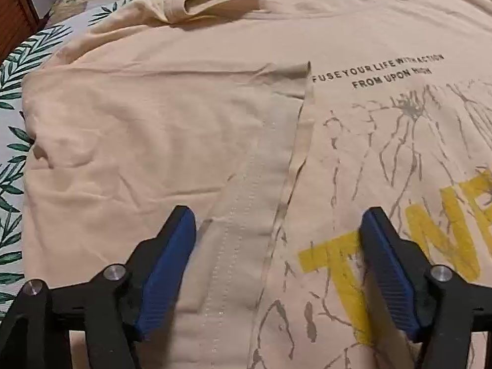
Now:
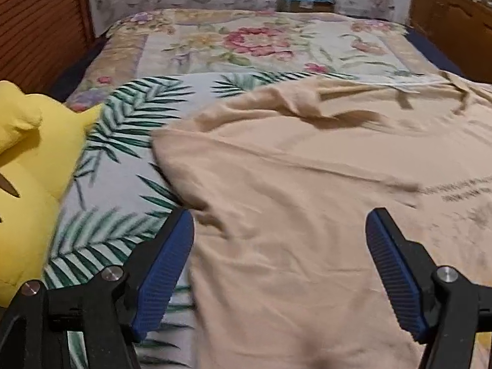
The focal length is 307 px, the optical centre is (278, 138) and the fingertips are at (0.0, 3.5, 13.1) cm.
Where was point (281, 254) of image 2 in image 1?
[113, 180]
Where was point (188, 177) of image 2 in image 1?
[31, 112]
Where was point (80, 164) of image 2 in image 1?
out of view
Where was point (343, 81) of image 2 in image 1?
out of view
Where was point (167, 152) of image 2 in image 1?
[27, 94]
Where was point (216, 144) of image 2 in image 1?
[70, 72]
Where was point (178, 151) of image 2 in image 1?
[36, 90]
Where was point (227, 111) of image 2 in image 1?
[90, 37]
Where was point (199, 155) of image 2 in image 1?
[53, 89]
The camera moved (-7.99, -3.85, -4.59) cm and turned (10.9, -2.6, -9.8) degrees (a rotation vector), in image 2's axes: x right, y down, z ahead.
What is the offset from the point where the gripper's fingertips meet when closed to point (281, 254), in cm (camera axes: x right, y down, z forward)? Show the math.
Match in image 1: (113, 180)
Lens distortion: too large to triangulate
Depth: about 17.5 cm
Right of the camera: about 0.2 cm
Down from the camera: about 6.9 cm
From the fingertips = (right, down, depth) - fingertips = (0.2, 6.9, 17.5) - (0.0, 3.5, 13.1) = (0.2, 3.4, 4.4) cm
Would the fingertips close on that exact spot? no
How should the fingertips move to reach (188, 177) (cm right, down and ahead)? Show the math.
Match in image 1: (31, 112)
Lens distortion: too large to triangulate
Depth: about 19.8 cm
Right of the camera: about -6.0 cm
Down from the camera: about 2.6 cm
From the fingertips = (right, down, depth) - fingertips = (-6.0, 2.6, 19.8) - (0.0, 3.5, 13.1) = (-6.0, -0.9, 6.7) cm
Would the fingertips close on that exact spot? no
